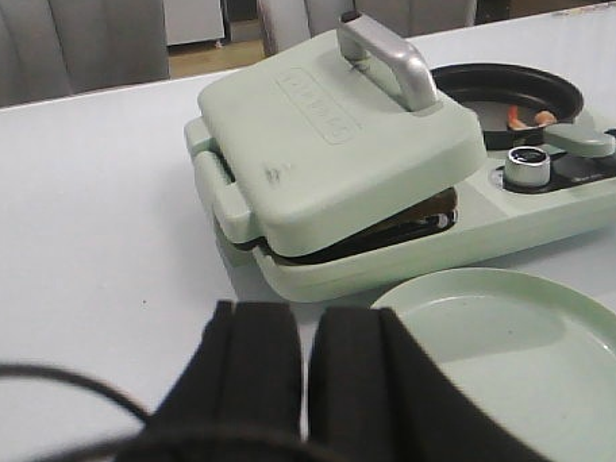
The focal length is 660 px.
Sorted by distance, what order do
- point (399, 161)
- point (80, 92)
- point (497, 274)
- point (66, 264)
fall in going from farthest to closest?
point (80, 92), point (66, 264), point (497, 274), point (399, 161)

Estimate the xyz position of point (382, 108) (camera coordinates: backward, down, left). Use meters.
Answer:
(-0.481, -0.090, -0.055)

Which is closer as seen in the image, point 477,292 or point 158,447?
point 158,447

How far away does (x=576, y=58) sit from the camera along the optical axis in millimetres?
897

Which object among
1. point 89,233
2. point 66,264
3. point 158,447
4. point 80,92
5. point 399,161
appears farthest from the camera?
point 80,92

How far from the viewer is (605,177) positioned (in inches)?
20.25

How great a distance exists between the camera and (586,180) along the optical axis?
51.3 cm

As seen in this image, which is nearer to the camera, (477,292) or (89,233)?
(477,292)

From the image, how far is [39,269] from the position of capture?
56.1 cm

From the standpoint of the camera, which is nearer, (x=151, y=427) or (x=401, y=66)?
(x=151, y=427)

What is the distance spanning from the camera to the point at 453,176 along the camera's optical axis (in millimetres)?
443

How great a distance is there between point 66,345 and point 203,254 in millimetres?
132

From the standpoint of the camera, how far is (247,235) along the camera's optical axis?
46.0cm

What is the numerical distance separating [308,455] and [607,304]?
18.08 inches

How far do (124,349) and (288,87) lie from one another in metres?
0.25

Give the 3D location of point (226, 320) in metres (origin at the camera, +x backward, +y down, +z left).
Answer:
(-0.105, 0.014, 0.013)

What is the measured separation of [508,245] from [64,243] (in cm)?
37.6

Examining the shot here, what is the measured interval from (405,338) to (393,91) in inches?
16.37

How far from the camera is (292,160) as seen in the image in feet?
1.54

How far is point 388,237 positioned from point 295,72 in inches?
7.51

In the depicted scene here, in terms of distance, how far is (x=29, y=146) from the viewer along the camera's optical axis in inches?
30.10

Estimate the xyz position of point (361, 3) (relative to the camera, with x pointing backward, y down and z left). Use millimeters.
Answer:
(-1448, -505, -118)

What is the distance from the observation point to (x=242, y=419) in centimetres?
8.5
